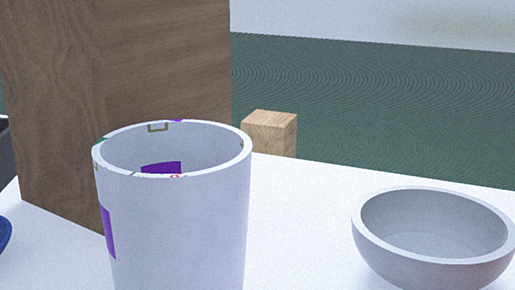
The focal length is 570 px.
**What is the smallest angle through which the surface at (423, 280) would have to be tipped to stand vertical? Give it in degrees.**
17 degrees.

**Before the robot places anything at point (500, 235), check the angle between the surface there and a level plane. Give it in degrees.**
80 degrees.

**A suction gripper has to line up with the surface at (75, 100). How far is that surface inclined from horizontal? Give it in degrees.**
90 degrees.

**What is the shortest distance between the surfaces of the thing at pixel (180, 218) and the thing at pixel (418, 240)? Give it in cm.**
5.3 centimeters.

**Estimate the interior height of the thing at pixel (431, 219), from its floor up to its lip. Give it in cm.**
2.3 centimeters.

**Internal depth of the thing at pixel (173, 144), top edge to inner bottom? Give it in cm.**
6.8 centimeters.

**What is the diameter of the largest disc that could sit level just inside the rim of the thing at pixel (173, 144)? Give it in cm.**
6.5 centimeters.

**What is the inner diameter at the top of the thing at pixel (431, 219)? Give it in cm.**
7.2 centimeters.

